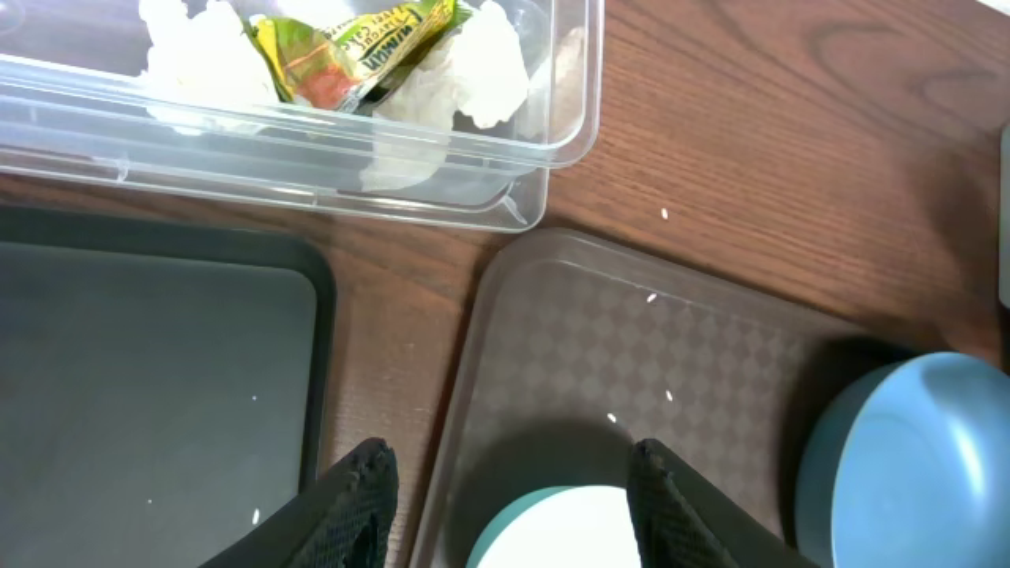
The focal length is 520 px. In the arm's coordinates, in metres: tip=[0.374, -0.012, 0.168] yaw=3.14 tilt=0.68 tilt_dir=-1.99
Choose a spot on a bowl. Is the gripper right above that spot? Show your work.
Bowl: at (903, 482)
Where the gripper would land: (398, 401)
Offset right in the picture ≈ 0.338 m
Offset up in the picture ≈ -0.058 m
Picture right, in the arm's axes = (cos(yaw), sin(yaw)) = (cos(3.14), sin(3.14)) = (-1.000, 0.002)
Picture up, in the arm's axes = (-sin(yaw), cos(yaw)) = (-0.002, -1.000)
Move = offset right * picture right + offset up * picture up = 0.338 * (-1.000, 0.002) + (-0.058) * (-0.002, -1.000) = (-0.338, 0.059) m
Target = tip + move = (0.374, -0.012) + (-0.338, 0.059) = (0.036, 0.047) m
Distance to move = sqrt((-0.338)^2 + 0.059^2) = 0.343 m
Lined up (within 0.02 m)? 0.343 >= 0.02, so no
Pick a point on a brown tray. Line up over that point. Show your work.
Brown tray: at (703, 365)
Where the gripper would land: (398, 401)
Offset right in the picture ≈ 0.180 m
Offset up in the picture ≈ 0.019 m
Picture right, in the arm's axes = (cos(yaw), sin(yaw)) = (cos(3.14), sin(3.14)) = (-1.000, 0.002)
Picture up, in the arm's axes = (-sin(yaw), cos(yaw)) = (-0.002, -1.000)
Move = offset right * picture right + offset up * picture up = 0.180 * (-1.000, 0.002) + 0.019 * (-0.002, -1.000) = (-0.180, -0.019) m
Target = tip + move = (0.374, -0.012) + (-0.180, -0.019) = (0.194, -0.031) m
Distance to move = sqrt((-0.180)^2 + (-0.019)^2) = 0.181 m
Already lined up (within 0.02 m)? 0.181 >= 0.02, so no
